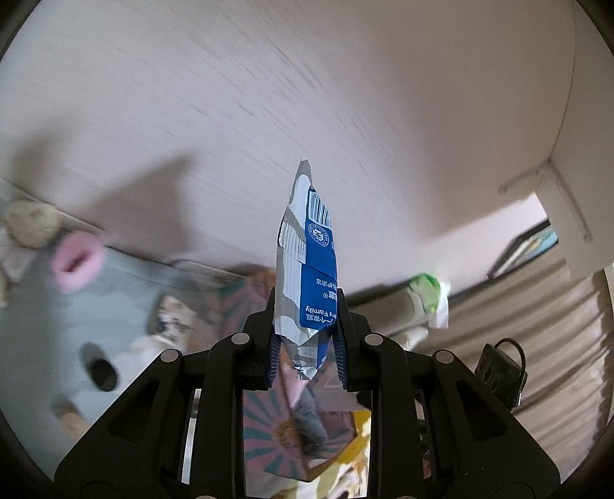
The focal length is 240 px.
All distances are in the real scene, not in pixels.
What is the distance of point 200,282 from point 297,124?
263 millimetres

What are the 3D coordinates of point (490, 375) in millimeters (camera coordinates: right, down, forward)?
(170, 119, 143)

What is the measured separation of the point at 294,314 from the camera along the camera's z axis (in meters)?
0.087

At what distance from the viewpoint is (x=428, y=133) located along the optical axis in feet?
0.577

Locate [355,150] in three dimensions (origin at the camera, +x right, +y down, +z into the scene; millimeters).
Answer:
(40, -79, 181)

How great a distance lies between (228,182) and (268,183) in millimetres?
33

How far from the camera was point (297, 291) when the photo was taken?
9.0 centimetres

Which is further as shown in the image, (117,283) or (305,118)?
(117,283)

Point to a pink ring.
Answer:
(77, 261)

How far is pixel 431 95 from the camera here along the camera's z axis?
140 millimetres

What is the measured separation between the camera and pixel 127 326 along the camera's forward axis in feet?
0.674

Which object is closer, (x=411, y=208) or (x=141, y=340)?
(x=141, y=340)

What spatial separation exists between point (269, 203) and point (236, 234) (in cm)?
5.9

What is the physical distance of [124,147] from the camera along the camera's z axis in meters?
0.121

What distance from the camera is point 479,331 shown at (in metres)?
1.284

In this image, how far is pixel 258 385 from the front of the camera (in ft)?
0.229

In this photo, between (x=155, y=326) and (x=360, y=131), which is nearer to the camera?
(x=360, y=131)

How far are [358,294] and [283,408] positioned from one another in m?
0.408
